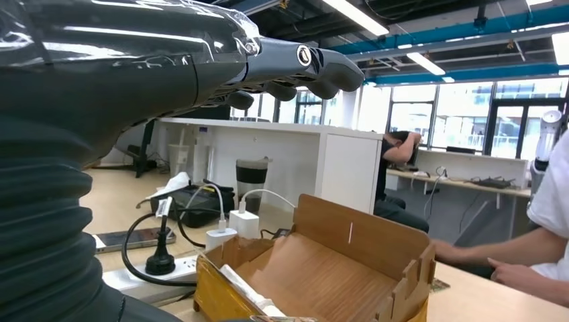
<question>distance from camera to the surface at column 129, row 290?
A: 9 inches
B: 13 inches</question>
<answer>B: 13 inches</answer>
